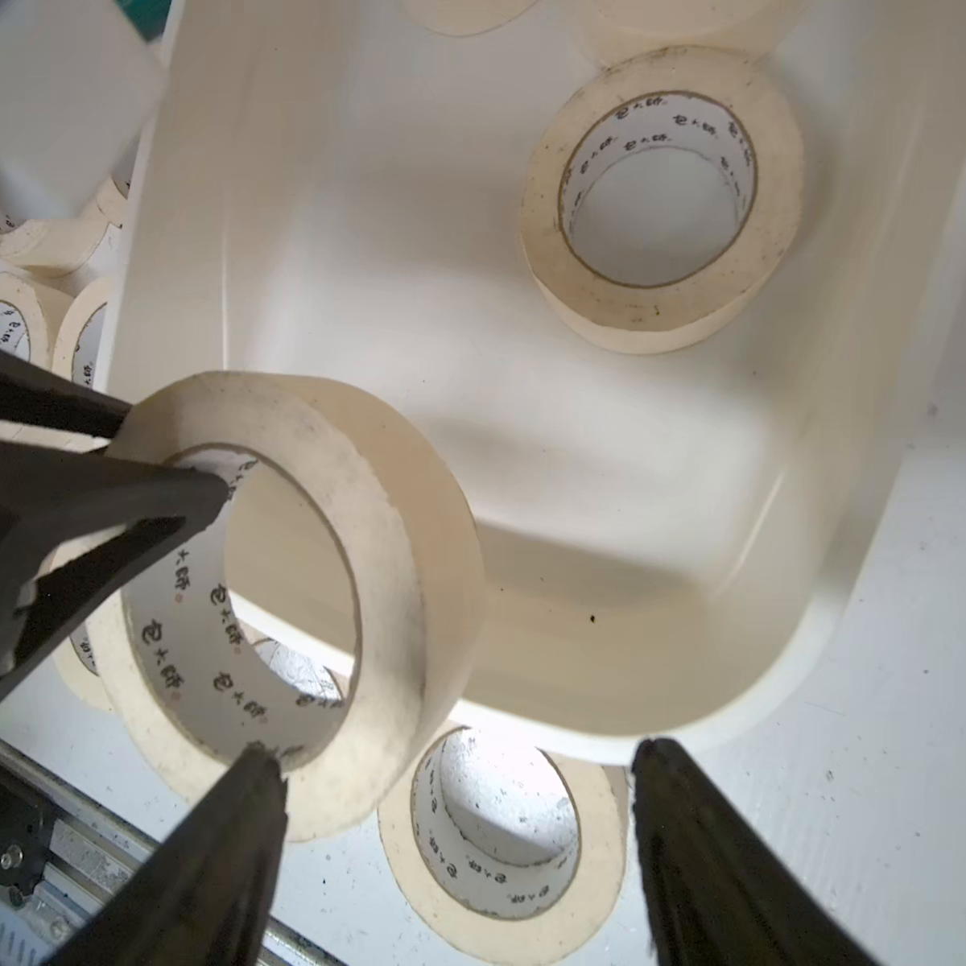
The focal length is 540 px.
Which vertical rule-of-thirds line is the roll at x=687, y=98 farther from: left or right?
A) left
B) right
A)
To centre the roll in the photo, should the roll be slid right or left, as seen from the camera?
A) right
B) left
B)
